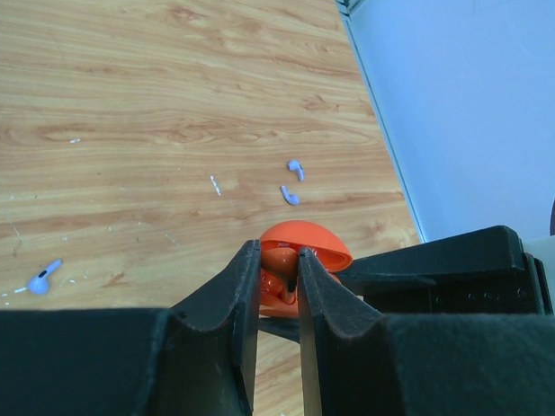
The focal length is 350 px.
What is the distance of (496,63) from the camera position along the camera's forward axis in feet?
1.948

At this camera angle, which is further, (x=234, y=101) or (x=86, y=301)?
(x=234, y=101)

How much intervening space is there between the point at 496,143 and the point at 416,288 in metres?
0.539

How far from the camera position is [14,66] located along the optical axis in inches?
13.76

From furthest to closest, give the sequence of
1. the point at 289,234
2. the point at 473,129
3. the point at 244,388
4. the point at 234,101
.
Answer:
1. the point at 473,129
2. the point at 234,101
3. the point at 289,234
4. the point at 244,388

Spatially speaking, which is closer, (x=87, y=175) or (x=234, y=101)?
(x=87, y=175)

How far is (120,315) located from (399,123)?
796 millimetres

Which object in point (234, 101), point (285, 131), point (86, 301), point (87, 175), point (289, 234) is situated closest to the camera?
point (289, 234)

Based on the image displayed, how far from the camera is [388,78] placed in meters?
0.767

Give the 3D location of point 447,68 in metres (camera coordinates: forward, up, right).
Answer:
(0.662, 0.265, 0.324)

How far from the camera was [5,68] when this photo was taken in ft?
1.130

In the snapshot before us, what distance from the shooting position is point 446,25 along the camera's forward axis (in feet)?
2.147

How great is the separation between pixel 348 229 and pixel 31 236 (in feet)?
1.311

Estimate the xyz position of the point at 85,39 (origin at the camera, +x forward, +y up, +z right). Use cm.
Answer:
(40.0, 19.3, -22.0)

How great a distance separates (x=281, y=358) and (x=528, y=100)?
0.559m

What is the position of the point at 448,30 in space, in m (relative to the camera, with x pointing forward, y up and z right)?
(0.654, 0.335, 0.322)

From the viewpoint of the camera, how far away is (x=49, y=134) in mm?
347

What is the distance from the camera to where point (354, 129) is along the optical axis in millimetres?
631

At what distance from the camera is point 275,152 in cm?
50.8

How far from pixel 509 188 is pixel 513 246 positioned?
53.2 cm

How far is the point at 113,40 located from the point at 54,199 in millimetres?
213

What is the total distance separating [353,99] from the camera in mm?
662
